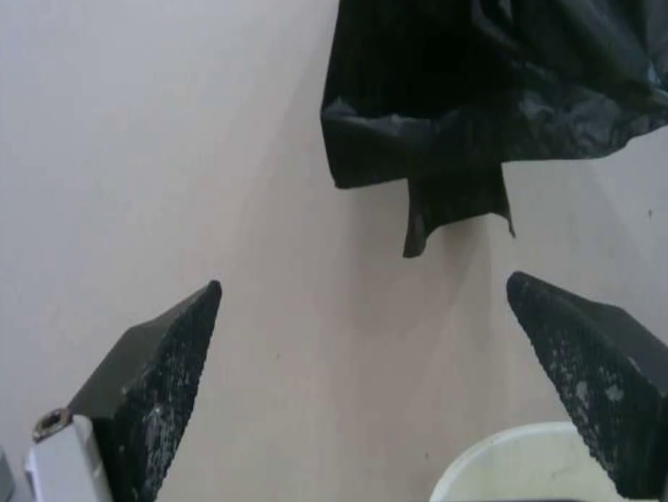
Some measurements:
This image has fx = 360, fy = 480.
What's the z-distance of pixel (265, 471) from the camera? 45.3 centimetres
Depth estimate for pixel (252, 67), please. 37.1 centimetres
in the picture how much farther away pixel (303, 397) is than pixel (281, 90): 6.5 centimetres
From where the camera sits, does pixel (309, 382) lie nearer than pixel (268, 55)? no
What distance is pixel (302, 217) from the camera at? 40.3 centimetres
